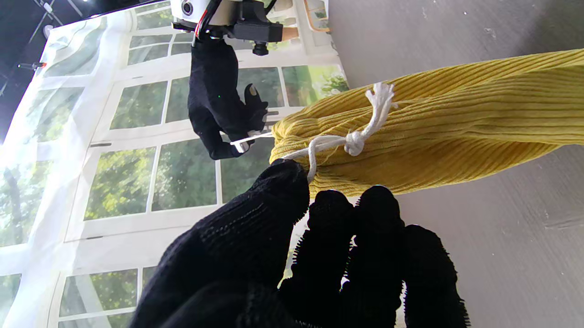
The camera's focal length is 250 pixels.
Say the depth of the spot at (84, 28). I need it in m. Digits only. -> 0.935
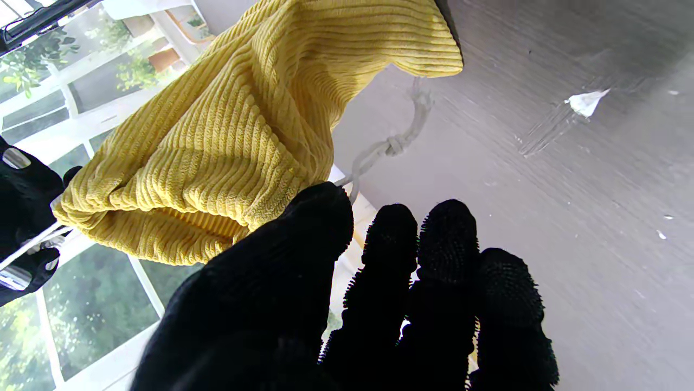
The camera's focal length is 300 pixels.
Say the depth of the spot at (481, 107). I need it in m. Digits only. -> 0.198
